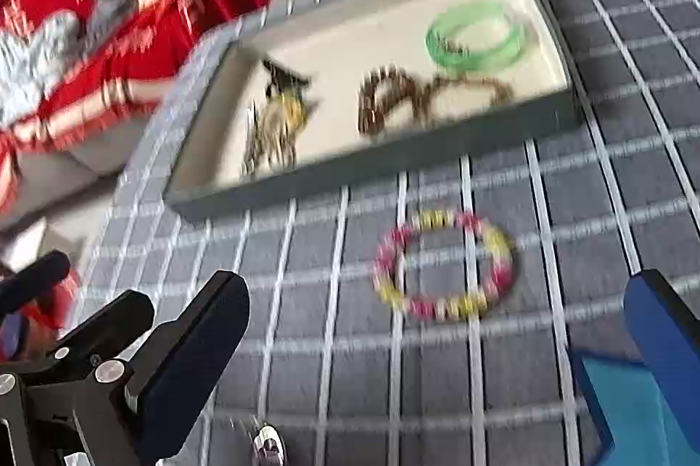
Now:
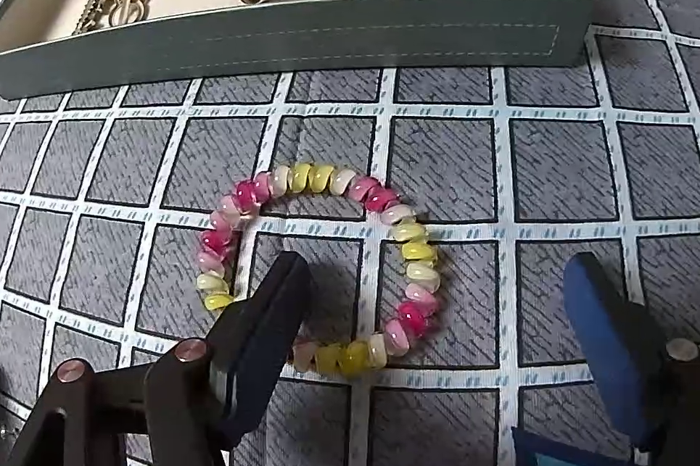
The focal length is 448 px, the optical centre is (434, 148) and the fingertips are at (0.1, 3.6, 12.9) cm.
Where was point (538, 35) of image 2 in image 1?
[545, 118]
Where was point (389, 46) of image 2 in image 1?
[462, 145]
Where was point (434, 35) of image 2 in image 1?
[488, 134]
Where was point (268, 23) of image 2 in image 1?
[387, 152]
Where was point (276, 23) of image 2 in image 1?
[393, 151]
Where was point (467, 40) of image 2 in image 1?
[507, 131]
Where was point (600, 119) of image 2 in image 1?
[598, 158]
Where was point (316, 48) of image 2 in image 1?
[419, 157]
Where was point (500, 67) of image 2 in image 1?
[531, 140]
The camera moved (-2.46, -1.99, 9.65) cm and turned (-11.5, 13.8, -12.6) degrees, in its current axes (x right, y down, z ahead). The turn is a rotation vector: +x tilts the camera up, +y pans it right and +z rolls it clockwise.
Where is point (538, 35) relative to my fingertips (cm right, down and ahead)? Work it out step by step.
Same point in image 1: (545, 118)
Lens distortion: small
Corrected for the turn = (545, 118) rotated by (11.5, -13.8, 12.6) degrees = (451, 41)
Shift in x = 451 - 538 = -87 px
Pixels from centre = 451 - 434 = 17 px
Depth = (focal length * move right - pixels from centre * move ahead) / shift = (448 * (-2.46) - 17 * 9.65) / (-87) = (-1102.08 - 164.05) / (-87) = -1266.13 / (-87) = 14.6 cm
Right of the camera ~ 3.5 cm
Down from the camera ~ -3.8 cm
Offset = (right, down, depth) - fingertips = (3.5, -3.8, 14.6) - (0.1, 3.6, 12.9) = (3.4, -7.4, 1.7) cm
Would closing now pinch that exact spot? no
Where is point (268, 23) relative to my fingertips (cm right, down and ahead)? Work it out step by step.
Same point in image 1: (387, 152)
Lens distortion: too large to triangulate
Depth ~ 13.5 cm
Right of the camera ~ -5.4 cm
Down from the camera ~ -4.1 cm
Offset = (right, down, depth) - fingertips = (-5.4, -4.1, 13.5) - (0.1, 3.6, 12.9) = (-5.5, -7.7, 0.6) cm
Would closing now pinch that exact spot? no
